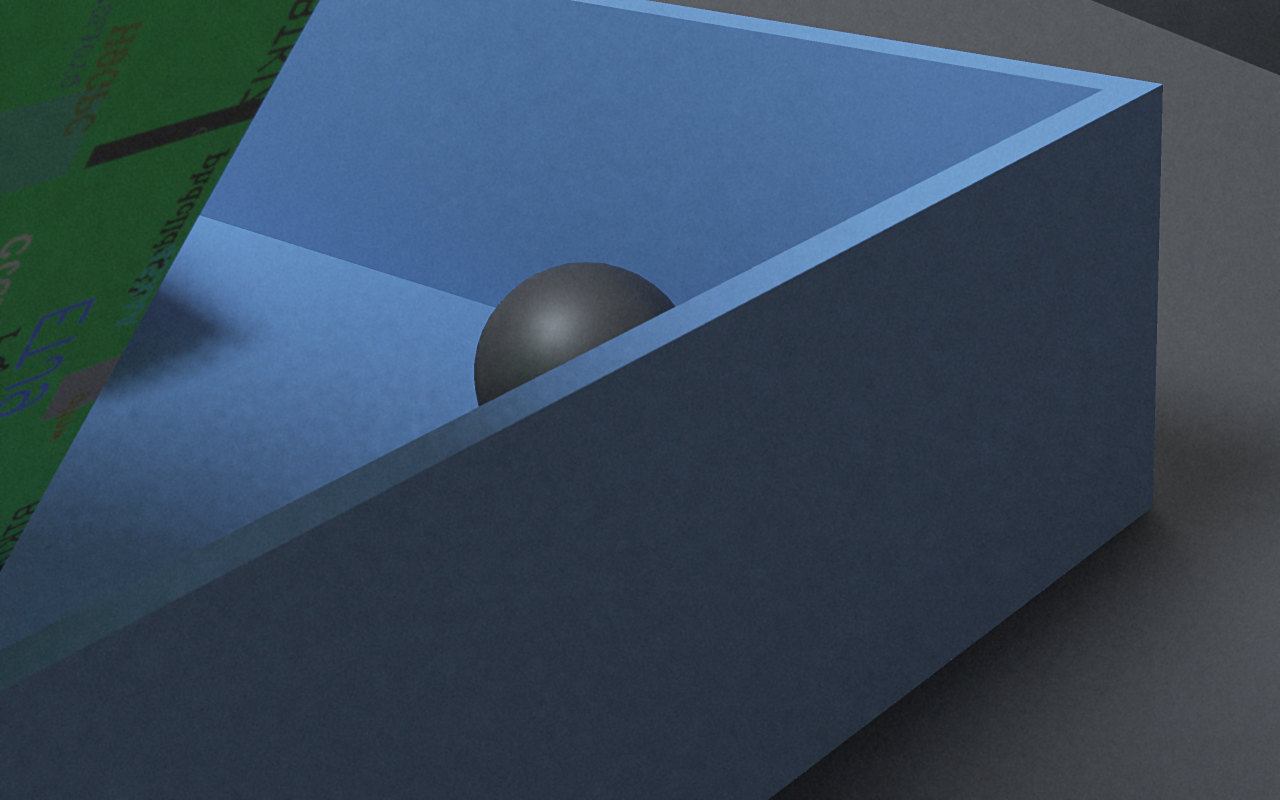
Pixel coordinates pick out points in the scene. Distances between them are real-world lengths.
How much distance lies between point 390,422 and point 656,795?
0.491 feet

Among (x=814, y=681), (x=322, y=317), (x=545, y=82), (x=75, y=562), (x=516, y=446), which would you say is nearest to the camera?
(x=516, y=446)

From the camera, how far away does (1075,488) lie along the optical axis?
336 mm

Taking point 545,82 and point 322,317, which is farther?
point 322,317

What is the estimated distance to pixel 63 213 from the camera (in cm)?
16.9

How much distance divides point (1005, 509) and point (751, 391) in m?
0.071

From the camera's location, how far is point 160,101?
16.5cm

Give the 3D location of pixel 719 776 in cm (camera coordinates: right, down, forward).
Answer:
(1.1, 5.1, 28.3)

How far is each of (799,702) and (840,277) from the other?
0.061m

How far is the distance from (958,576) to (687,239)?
0.366ft

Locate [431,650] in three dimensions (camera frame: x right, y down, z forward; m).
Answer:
(-0.024, 0.028, 0.236)

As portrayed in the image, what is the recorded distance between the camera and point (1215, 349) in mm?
412

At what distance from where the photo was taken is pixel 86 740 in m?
0.204

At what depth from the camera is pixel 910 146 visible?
1.169 ft

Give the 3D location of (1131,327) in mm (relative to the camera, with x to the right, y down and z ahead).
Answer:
(79, -12, 337)

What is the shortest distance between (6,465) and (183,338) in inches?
9.89

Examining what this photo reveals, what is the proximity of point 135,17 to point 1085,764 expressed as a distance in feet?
0.627

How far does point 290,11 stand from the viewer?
16.7 centimetres

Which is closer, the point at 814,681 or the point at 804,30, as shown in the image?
the point at 814,681

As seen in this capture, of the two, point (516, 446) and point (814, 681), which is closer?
point (516, 446)

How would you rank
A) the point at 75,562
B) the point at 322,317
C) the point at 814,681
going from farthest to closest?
the point at 322,317, the point at 75,562, the point at 814,681

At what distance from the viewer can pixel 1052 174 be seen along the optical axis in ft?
1.010

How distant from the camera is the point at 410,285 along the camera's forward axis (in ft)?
1.539
